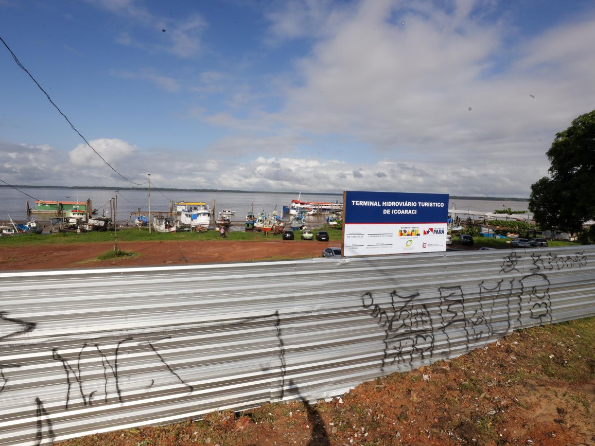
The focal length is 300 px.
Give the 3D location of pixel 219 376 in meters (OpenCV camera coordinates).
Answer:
(-0.89, 1.74, 3.38)

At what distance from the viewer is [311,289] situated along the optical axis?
3726mm

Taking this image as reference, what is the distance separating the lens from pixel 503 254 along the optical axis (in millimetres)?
5172

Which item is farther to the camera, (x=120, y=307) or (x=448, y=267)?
(x=448, y=267)

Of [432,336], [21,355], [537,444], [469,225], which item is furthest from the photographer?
[469,225]

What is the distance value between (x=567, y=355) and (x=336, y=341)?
13.2 ft

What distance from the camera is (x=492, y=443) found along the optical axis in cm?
329

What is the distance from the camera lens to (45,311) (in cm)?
273

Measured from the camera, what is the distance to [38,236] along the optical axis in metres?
30.2

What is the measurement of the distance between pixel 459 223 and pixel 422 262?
63.0m

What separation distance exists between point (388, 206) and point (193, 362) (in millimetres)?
5022

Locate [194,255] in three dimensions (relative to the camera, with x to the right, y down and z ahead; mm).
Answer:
(-7849, 2479, 22561)

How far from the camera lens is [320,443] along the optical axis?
324 cm

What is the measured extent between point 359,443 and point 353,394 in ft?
2.59

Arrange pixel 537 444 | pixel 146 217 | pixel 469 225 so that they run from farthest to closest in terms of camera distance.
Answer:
pixel 146 217 → pixel 469 225 → pixel 537 444

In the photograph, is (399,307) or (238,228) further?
(238,228)

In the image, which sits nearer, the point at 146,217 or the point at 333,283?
the point at 333,283

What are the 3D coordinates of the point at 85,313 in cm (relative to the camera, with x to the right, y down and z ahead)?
(-206, 88, 286)

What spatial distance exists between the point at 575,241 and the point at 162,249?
42194 millimetres

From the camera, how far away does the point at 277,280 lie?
354 centimetres

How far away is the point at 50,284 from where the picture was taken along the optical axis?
9.03ft

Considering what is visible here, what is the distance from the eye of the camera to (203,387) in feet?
10.9

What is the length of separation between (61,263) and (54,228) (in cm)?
3351
